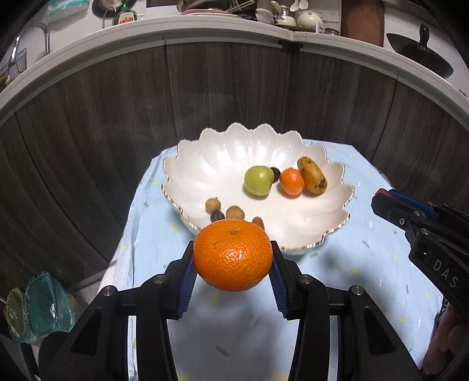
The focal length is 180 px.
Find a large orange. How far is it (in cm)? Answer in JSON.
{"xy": [233, 256], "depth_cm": 8.6}
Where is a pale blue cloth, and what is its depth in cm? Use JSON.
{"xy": [228, 336], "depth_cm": 15.1}
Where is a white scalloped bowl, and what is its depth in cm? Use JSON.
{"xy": [209, 167], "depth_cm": 32.4}
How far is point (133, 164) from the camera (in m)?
0.426
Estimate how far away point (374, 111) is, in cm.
34.9
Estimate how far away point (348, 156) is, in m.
0.404
